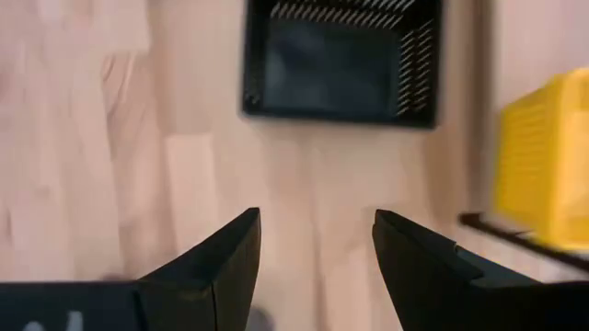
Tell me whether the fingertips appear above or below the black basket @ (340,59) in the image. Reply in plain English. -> The fingertips appear below the black basket @ (340,59) in the image.
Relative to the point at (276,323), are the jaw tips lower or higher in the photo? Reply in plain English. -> In the photo, the jaw tips appear higher than the point at (276,323).
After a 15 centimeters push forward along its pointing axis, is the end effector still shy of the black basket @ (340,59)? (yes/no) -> Yes.
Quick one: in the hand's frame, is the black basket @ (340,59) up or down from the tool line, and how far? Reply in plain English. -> Offset is 5.2 centimeters up.
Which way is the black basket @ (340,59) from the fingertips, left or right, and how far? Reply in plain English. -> My estimate is 3.5 centimeters right.
